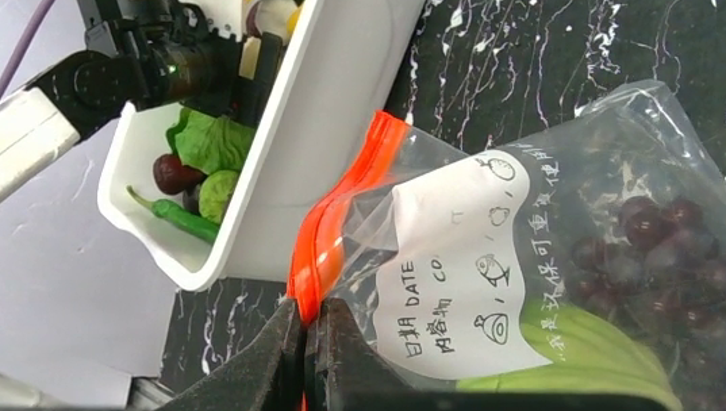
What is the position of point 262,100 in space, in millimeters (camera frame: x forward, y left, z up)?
(616, 105, 109)

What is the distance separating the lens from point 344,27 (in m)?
0.518

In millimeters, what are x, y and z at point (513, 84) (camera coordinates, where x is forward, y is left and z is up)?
(505, -125, 101)

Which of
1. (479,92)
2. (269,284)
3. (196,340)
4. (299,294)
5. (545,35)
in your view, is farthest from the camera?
(196,340)

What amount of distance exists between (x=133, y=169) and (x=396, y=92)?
13.46 inches

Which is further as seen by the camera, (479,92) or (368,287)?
(479,92)

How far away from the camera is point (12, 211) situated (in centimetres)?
71.2

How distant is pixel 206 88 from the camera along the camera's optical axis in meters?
0.578

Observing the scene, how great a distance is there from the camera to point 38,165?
436 millimetres

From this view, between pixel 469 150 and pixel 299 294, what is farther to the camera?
pixel 469 150

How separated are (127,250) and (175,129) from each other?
8.80 inches

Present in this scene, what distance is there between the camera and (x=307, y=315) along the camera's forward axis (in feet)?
0.410

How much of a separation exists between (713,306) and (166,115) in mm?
617

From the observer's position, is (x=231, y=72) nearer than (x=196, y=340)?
Yes

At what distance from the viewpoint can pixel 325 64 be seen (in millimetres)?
514

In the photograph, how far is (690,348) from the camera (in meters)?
0.266

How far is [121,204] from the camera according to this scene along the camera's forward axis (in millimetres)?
690

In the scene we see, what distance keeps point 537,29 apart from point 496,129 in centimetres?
8.8

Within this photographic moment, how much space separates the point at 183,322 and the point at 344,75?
437 millimetres

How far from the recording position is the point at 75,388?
0.772 meters

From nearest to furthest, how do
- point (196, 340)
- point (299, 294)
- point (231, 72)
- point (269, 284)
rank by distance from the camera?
point (299, 294) → point (231, 72) → point (269, 284) → point (196, 340)

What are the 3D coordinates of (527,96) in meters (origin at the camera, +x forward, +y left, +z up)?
(0.492, -0.134, 0.089)
